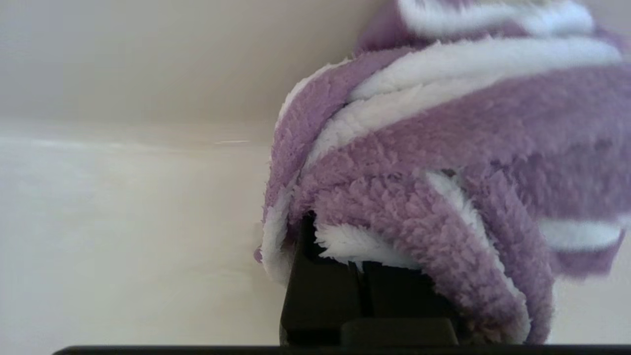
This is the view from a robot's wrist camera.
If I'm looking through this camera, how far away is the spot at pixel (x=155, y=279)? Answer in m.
0.182 meters.
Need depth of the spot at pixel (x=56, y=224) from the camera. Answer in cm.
18.0 centimeters.
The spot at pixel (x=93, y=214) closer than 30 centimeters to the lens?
Yes.
